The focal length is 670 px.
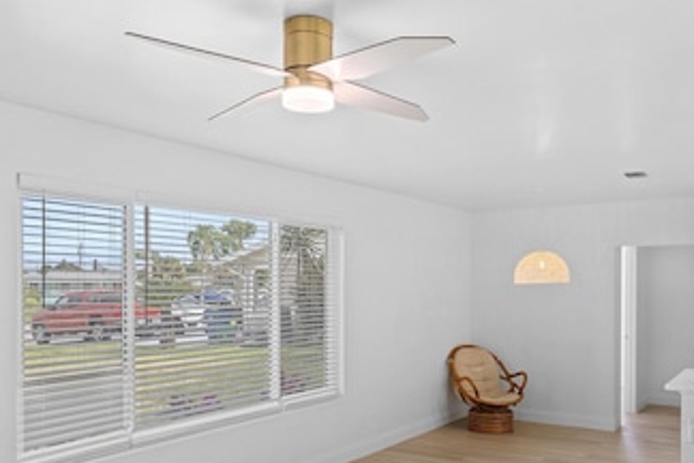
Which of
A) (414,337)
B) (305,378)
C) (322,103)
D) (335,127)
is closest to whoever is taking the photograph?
(322,103)

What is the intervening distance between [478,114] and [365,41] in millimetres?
1223

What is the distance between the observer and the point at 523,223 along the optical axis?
776 centimetres

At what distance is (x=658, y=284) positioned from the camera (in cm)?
870

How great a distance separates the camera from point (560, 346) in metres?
7.48

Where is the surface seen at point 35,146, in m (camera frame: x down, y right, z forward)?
(-0.44, -1.67, 3.79)

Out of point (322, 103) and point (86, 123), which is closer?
point (322, 103)

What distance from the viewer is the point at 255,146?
15.2 ft

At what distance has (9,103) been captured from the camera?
3.69 meters

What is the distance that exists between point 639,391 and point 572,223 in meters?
2.67

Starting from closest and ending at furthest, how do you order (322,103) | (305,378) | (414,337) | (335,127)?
(322,103) → (335,127) → (305,378) → (414,337)

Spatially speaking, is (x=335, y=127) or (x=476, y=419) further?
(x=476, y=419)

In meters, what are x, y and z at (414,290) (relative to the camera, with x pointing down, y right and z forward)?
(0.63, 0.72, 6.97)

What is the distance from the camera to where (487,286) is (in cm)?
801

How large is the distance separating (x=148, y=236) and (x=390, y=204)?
2857 mm

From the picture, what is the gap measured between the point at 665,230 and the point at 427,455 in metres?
3.44

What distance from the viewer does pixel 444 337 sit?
7.50 meters

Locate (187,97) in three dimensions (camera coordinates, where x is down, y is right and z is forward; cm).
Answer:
(-66, -79, 347)

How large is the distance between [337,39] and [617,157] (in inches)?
116

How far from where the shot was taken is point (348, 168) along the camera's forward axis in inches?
211

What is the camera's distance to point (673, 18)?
7.70 feet

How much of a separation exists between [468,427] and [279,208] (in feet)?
11.7

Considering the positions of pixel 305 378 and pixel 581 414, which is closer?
pixel 305 378
